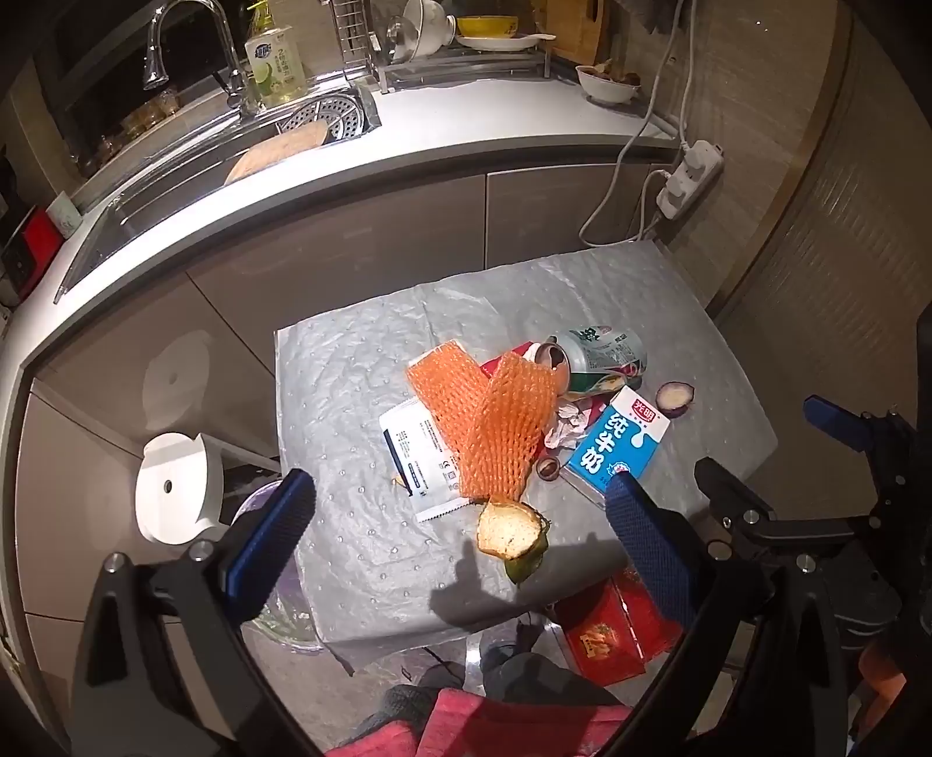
Between the dented drink can at (600, 353) and the red box at (612, 635), the one more in the foreground is the dented drink can.
Comparing how far the hanging power strip at (691, 178) and the white round stand at (175, 490) are from the camera, the farther is the white round stand.
The actual distance between the blue milk carton at (618, 443) and the white packet at (414, 460) is close to 7.6 inches.
Comparing the blue milk carton at (618, 443) with the grey cover at (350, 379), the object at greater depth is the grey cover.
